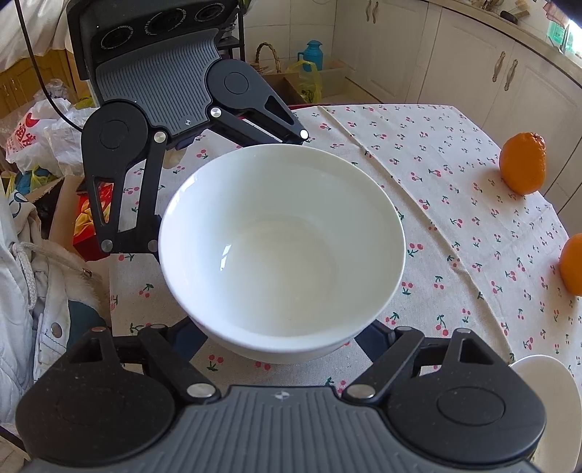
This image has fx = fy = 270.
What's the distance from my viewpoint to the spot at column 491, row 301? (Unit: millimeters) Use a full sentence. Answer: The range from the camera to the spot at column 491, row 301 is 194 millimeters.
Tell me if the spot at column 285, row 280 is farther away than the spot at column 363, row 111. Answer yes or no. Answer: no
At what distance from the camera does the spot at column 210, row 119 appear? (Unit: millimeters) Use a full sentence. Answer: The spot at column 210, row 119 has a depth from the camera of 152 millimeters.
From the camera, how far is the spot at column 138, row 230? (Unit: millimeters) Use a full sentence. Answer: The spot at column 138, row 230 appears at a camera distance of 137 millimeters.
